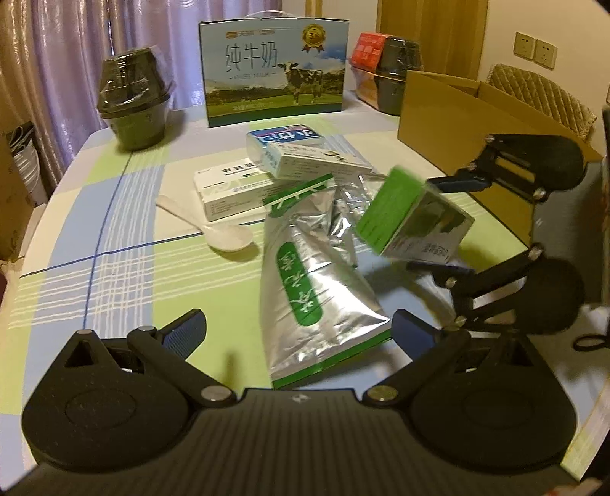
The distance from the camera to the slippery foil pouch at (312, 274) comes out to 18.7 centimetres.
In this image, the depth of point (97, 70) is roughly 88.0 centimetres.
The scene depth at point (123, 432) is 4.1 centimetres.
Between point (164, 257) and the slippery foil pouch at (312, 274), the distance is 15.4 centimetres.
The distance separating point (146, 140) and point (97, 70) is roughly 103.6 centimetres.
